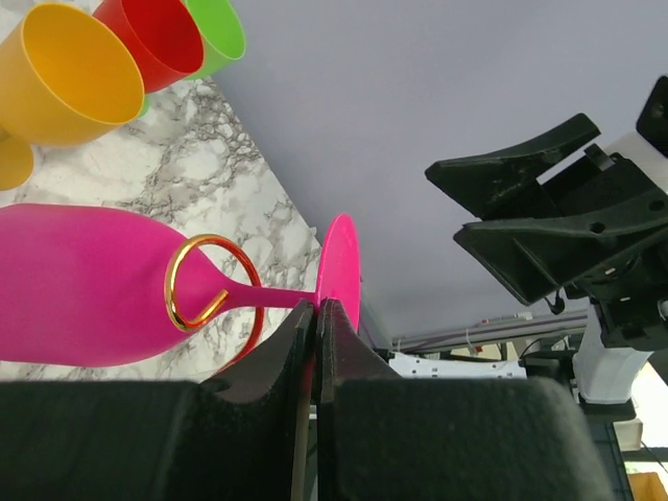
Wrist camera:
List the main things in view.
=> Pink, yellow, red and green goblets, a gold hook, a marble-patterned surface, two dark grippers
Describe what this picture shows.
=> A dark gripper holds a pink goblet by its stem near a shiny gold hook over a marble-patterned surface, with more colorful goblets behind and another robot gripper on the right.
is the spot at pixel x=392, y=187 closer than 20 inches to the camera
=> No
By what amount is the spot at pixel x=150, y=165 deeper than the gold hook at x=171, y=282? Roughly is fine.
=> 14 inches
How far away does the spot at pixel x=588, y=177 sit from the point where this was shot? Roughly is fine.
=> 11 inches
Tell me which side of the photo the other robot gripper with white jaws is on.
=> The other gripper is on the right, but its jaws are black, not white.
